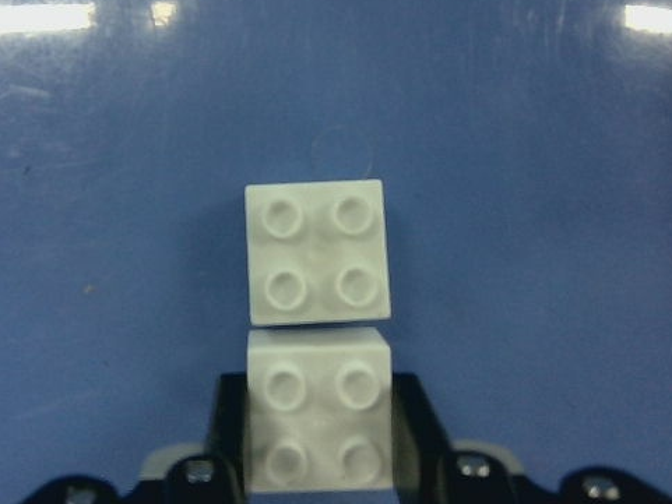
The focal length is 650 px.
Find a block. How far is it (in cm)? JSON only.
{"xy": [317, 257], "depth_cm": 14.6}
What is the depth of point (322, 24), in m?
0.173
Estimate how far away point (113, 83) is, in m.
0.169
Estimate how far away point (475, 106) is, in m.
0.172
